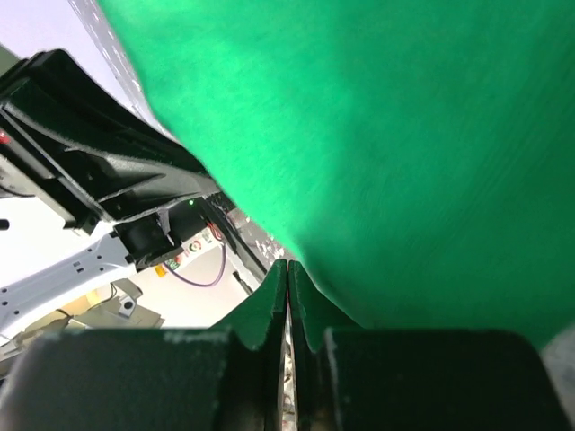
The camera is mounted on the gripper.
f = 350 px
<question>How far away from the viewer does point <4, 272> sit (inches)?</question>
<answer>27.9 in</answer>
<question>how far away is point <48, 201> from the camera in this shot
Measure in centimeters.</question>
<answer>22.1 cm</answer>
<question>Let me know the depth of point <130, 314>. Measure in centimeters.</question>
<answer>106.0 cm</answer>
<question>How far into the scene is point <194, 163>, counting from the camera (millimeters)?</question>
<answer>230 mm</answer>
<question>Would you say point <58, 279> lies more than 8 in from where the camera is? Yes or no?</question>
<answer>Yes</answer>
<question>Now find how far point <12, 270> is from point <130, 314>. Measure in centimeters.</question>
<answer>40.0 cm</answer>
